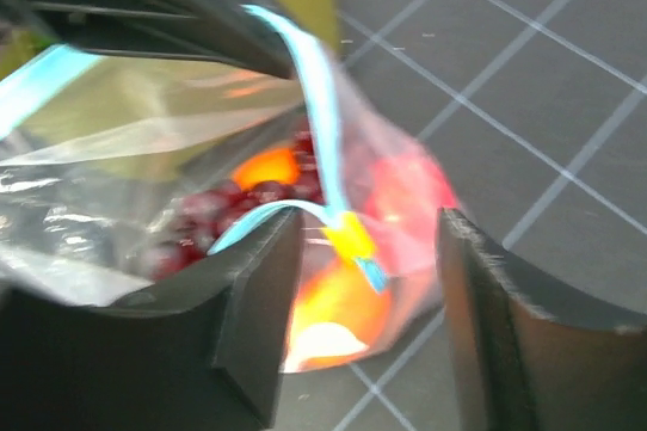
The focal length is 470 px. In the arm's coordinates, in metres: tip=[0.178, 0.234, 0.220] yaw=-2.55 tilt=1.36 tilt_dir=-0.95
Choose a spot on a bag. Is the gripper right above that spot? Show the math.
Bag: at (137, 167)
Where the gripper would land: (405, 323)
Gap right in the image ~ -0.205 m
Gap up in the image ~ 0.113 m
Image right, in the arm's axes = (cos(yaw), sin(yaw)) = (cos(-2.55), sin(-2.55)) = (-0.830, -0.558)
Image up, in the arm's axes = (-sin(yaw), cos(yaw)) = (0.558, -0.830)
Move = gap right * image right + gap up * image up = -0.205 * (-0.830, -0.558) + 0.113 * (0.558, -0.830) = (0.233, 0.021) m
New position = tip + move = (0.178, 0.234) + (0.233, 0.021) = (0.411, 0.255) m
Distance to move = sqrt(0.233**2 + 0.021**2) = 0.234 m
Lined up (within 0.02 m)? 0.234 >= 0.02, so no
